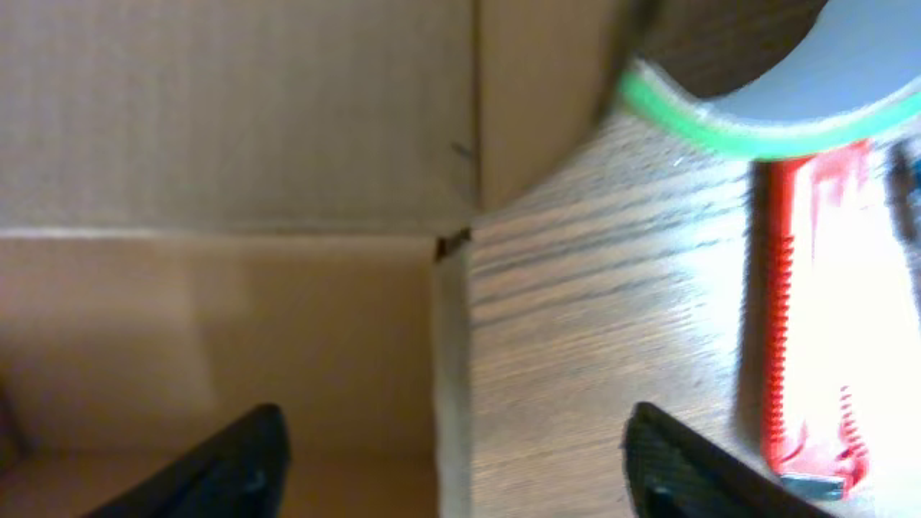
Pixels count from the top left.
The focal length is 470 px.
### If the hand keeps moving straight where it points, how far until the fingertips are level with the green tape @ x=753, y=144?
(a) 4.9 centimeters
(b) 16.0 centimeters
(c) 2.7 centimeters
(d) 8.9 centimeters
(c)

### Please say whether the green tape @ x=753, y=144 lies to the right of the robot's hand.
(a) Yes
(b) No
(a)

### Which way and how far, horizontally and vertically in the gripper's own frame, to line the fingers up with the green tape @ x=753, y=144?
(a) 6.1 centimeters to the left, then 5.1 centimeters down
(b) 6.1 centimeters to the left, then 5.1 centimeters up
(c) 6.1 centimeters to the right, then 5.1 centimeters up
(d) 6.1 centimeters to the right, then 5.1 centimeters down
(c)

